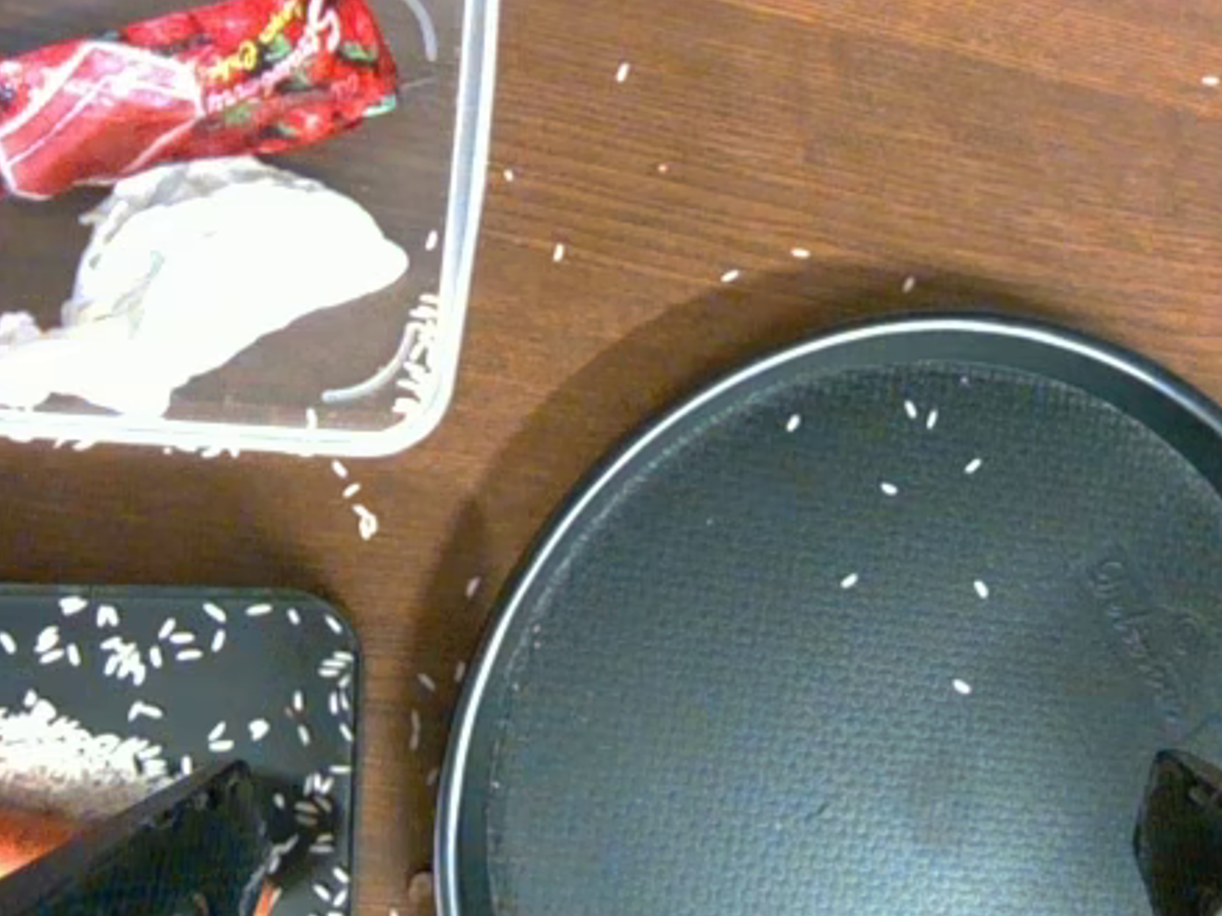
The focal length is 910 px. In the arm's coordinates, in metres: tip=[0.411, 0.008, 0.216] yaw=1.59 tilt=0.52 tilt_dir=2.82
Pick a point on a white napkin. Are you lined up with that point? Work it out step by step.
White napkin: pixel (210, 274)
Where the gripper would land: (586, 600)
Gap right in the picture ≈ -0.117 m
Gap up in the picture ≈ 0.103 m
Picture right, in the arm's axes = (cos(yaw), sin(yaw)) = (cos(1.59), sin(1.59)) = (-0.019, 1.000)
Picture up, in the arm's axes = (-sin(yaw), cos(yaw)) = (-1.000, -0.019)
Move = gap right × picture right + gap up × picture up = -0.117 × (-0.019, 1.000) + 0.103 × (-1.000, -0.019) = (-0.101, -0.119) m
New position = tip + move = (0.411, 0.008) + (-0.101, -0.119) = (0.310, -0.111) m
Length of the move = √((-0.101)² + (-0.119)²) = 0.156 m
Lined up (within 0.02 m)? 0.156 ≥ 0.02, so no
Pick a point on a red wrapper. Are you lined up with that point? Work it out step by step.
Red wrapper: pixel (154, 82)
Where the gripper would land: (586, 600)
Gap right in the picture ≈ -0.135 m
Gap up in the picture ≈ 0.163 m
Picture right, in the arm's axes = (cos(yaw), sin(yaw)) = (cos(1.59), sin(1.59)) = (-0.019, 1.000)
Picture up, in the arm's axes = (-sin(yaw), cos(yaw)) = (-1.000, -0.019)
Move = gap right × picture right + gap up × picture up = -0.135 × (-0.019, 1.000) + 0.163 × (-1.000, -0.019) = (-0.160, -0.138) m
New position = tip + move = (0.411, 0.008) + (-0.160, -0.138) = (0.251, -0.130) m
Length of the move = √((-0.160)² + (-0.138)²) = 0.211 m
Lined up (within 0.02 m)? 0.211 ≥ 0.02, so no
